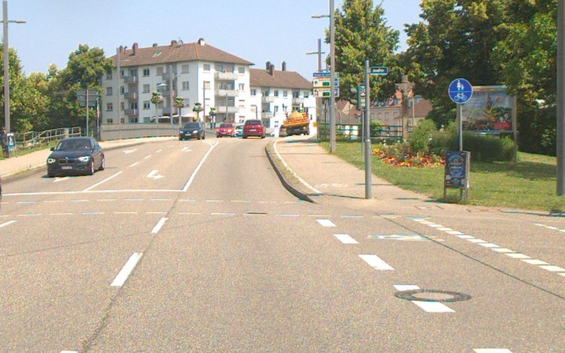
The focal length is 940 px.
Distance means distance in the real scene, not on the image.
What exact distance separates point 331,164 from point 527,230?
74.0 ft

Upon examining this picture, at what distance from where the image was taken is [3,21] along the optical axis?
46.3 metres

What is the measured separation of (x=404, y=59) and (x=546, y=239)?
42.9 meters

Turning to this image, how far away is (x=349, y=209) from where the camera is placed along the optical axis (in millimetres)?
22843

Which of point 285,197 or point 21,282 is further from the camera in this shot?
point 285,197

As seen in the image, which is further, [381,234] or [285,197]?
[285,197]

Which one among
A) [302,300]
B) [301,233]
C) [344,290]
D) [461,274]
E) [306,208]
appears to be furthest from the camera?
[306,208]

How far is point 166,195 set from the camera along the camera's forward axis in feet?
87.5

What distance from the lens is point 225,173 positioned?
37.1m

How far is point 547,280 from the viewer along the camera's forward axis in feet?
37.1

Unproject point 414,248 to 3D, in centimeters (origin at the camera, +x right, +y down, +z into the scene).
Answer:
(202, 104, 1456)

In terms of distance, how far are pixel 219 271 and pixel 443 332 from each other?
412 centimetres

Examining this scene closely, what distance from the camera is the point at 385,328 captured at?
821 centimetres

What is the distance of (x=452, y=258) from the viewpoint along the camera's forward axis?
13.3m

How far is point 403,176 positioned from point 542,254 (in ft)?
59.1

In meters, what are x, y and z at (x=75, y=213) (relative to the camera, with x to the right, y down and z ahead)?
(-4.66, 0.79, 20.88)

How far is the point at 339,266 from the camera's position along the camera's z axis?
12252mm

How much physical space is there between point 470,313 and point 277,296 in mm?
1997

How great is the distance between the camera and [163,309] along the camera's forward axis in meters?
9.05

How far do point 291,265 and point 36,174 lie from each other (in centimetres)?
2852

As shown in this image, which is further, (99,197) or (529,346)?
(99,197)

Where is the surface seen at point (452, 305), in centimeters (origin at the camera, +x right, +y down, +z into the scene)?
(168, 122, 950)

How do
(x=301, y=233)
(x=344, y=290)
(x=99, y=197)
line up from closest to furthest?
(x=344, y=290), (x=301, y=233), (x=99, y=197)
